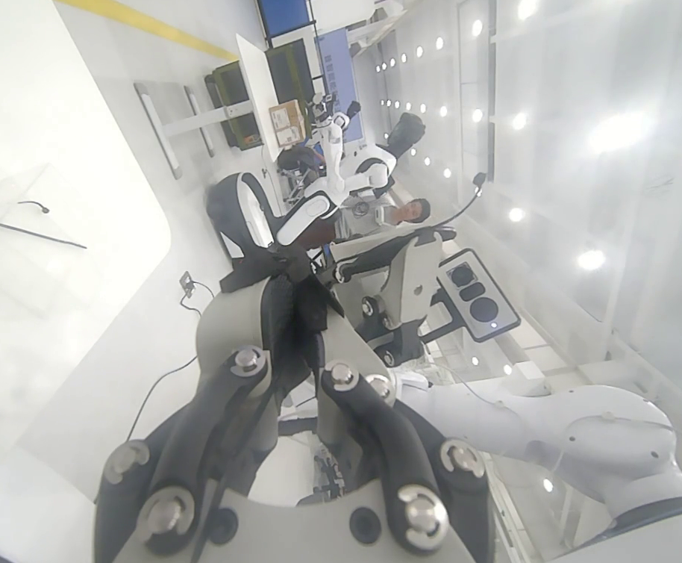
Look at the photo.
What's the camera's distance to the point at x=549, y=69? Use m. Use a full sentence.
Measured from the camera, the point at x=549, y=69 is 4.287 m away.
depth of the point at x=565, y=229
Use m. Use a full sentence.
The camera sees the point at x=565, y=229 at a depth of 4.590 m.
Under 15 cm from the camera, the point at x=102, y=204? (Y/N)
N
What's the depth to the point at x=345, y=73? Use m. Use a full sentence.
Along the camera's viewing axis, the point at x=345, y=73 is 5.576 m out.
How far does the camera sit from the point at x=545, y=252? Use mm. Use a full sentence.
In camera coordinates, the point at x=545, y=252 has a depth of 4986 mm.
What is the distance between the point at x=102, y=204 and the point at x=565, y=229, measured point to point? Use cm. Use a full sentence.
A straight line from the point at x=102, y=204 to the point at x=565, y=229 would be 524.4 cm long.
